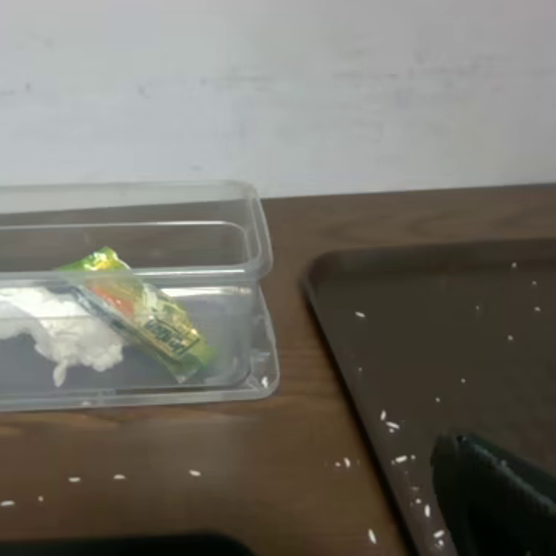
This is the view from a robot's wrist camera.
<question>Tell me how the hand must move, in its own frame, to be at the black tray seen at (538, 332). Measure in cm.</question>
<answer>The fingertips will meet the black tray seen at (538, 332) after a gripper-frame move of 24.9 cm to the right, 13.2 cm down and 25.2 cm forward.</answer>
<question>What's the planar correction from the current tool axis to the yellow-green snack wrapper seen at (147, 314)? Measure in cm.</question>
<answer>It's 3.7 cm to the left and 7.8 cm down in the gripper's frame.</answer>
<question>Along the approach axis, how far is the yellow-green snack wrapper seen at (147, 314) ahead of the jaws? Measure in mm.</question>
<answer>187 mm from the fingertips.</answer>
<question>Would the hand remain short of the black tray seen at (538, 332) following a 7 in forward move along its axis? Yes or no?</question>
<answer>yes</answer>
